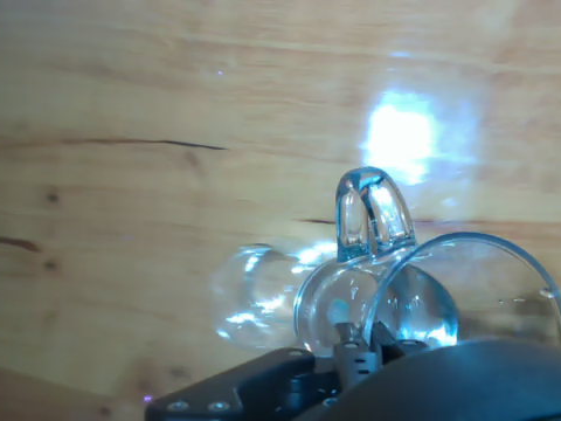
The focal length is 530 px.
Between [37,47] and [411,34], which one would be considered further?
[37,47]

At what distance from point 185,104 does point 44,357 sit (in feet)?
1.009

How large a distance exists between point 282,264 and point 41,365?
0.940ft

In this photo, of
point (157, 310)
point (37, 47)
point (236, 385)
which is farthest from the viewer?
point (37, 47)

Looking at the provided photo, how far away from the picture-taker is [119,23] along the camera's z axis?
1.807 ft

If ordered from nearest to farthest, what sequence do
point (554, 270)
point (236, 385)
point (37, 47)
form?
point (236, 385) → point (554, 270) → point (37, 47)

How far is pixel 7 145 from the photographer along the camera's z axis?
0.578 metres

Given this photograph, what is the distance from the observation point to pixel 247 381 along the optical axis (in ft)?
0.384

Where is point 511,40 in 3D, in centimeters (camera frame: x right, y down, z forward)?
(20.2, -14.9, 46.8)

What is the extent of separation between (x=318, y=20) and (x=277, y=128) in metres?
0.108

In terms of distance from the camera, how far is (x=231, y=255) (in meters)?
0.521

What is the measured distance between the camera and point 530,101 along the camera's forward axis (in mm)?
465

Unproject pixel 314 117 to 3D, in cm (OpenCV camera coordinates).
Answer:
(3.3, -8.9, 50.5)

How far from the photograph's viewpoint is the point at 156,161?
0.540 metres

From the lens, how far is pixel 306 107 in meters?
0.507

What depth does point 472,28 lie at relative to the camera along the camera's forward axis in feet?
1.558

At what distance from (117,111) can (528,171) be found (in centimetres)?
40.1

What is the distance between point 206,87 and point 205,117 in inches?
1.19

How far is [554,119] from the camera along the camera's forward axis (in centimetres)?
46.0

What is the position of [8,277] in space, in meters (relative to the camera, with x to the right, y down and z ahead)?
(-0.297, 0.073, 0.575)

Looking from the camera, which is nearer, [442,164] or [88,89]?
[442,164]

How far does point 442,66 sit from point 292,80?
13.7cm
